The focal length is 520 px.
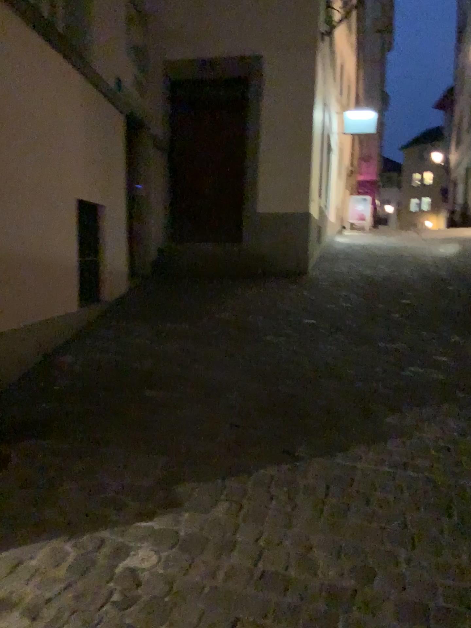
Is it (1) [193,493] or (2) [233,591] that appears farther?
(1) [193,493]

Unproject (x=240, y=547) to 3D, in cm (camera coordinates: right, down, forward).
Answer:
(2, 86, 185)

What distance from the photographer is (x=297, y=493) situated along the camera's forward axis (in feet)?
7.06

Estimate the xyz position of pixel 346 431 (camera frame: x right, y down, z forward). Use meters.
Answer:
(0.58, 0.64, 2.68)

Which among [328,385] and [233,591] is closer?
[233,591]

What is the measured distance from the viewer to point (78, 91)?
4.59m

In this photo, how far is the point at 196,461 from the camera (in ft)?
7.86

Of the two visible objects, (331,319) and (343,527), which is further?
(331,319)

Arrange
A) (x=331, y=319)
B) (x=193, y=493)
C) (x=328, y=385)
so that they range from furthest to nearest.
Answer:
1. (x=331, y=319)
2. (x=328, y=385)
3. (x=193, y=493)

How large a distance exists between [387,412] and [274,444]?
75 cm

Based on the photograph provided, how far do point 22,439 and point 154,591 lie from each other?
126cm

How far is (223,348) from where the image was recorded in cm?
397

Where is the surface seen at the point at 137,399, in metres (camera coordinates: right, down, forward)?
(-0.57, 0.54, 3.04)

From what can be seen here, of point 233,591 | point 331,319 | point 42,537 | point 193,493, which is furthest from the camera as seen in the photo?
point 331,319

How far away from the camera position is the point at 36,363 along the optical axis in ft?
11.8

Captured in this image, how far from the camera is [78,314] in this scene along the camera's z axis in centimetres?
477

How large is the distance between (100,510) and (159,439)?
0.60 meters

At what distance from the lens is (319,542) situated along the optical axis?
73.5 inches

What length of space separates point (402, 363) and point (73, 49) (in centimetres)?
365

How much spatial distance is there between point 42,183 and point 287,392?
2.35m

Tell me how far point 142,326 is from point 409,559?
3.13m

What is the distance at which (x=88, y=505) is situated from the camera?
2.06 meters

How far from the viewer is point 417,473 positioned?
2.30 m
